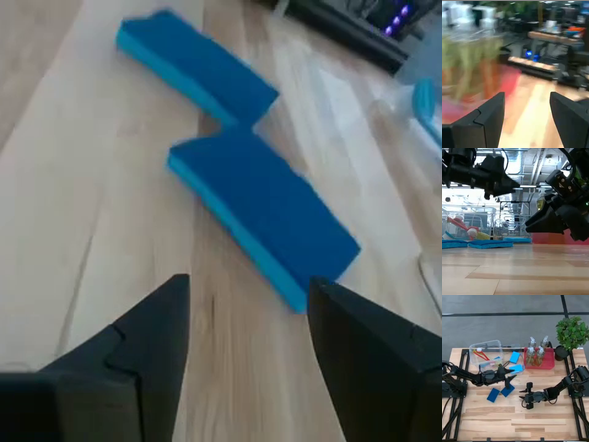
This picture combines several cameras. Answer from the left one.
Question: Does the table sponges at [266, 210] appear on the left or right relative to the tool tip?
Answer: Right.

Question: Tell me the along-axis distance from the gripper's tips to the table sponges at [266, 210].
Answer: 10.4 cm.

